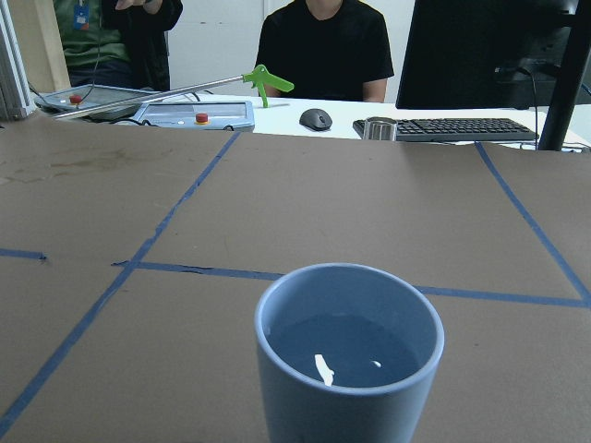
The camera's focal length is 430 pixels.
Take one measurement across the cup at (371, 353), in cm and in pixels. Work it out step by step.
True size ≈ 7.0 cm
Edges: (258, 353), (441, 353)
Size in the image = 441 - 258 = 183 px
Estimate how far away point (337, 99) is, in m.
1.54
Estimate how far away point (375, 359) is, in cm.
21.3
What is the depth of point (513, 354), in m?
0.31
